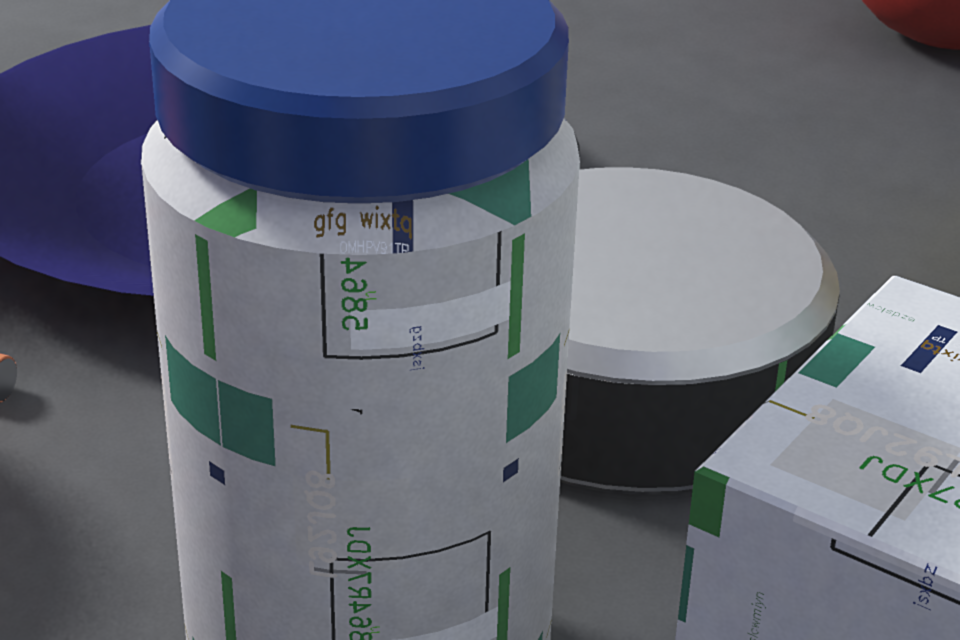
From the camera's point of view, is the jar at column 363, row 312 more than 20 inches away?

No.

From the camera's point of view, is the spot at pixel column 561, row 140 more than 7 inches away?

Yes.

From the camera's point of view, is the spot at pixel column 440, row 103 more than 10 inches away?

No.

